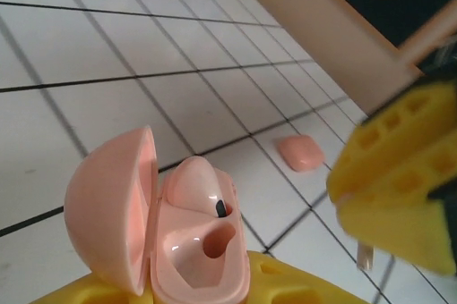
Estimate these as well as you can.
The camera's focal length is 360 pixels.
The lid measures 0.8 in across.
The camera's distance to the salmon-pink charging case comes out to 3.1 in.
